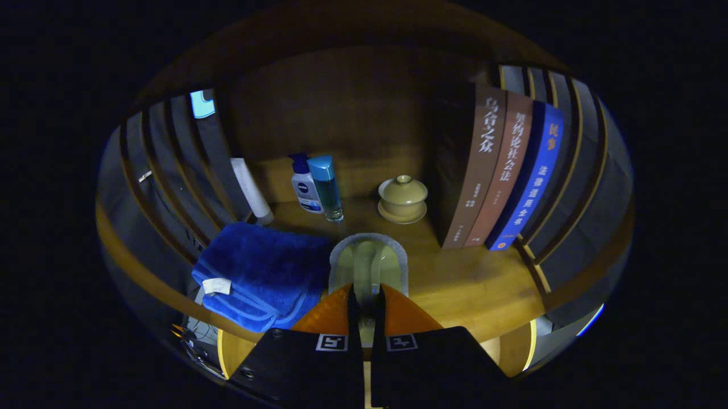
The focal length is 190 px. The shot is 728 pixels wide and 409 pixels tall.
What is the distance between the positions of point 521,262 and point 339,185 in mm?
378

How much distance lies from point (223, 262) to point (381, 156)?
323 millimetres

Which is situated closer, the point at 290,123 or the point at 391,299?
the point at 391,299

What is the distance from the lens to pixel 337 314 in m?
0.088

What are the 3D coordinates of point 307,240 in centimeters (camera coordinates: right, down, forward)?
(-8.1, 4.3, 23.7)

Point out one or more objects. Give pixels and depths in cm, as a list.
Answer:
- blue-capped bottle (327, 187): 27.8 cm
- countertop (472, 284): 20.9 cm
- lidded teacup (402, 197): 28.0 cm
- lotion bottle (304, 184): 30.8 cm
- blue towel (261, 272): 18.5 cm

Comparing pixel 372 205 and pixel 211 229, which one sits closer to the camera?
pixel 211 229

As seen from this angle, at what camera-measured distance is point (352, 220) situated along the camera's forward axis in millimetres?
338

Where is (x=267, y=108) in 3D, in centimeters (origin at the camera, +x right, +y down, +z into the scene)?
(-18.0, -21.2, 24.5)

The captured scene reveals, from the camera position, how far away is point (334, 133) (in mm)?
291

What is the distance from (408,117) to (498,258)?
0.300 meters

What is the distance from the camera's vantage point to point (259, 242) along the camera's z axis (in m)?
0.222

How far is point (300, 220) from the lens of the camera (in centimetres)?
35.3

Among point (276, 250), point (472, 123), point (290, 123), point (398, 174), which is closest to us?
point (472, 123)

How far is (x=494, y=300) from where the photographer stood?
18.0 centimetres

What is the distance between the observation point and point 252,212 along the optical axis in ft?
1.116

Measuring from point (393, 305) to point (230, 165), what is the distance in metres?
0.367

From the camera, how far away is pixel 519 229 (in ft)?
0.675
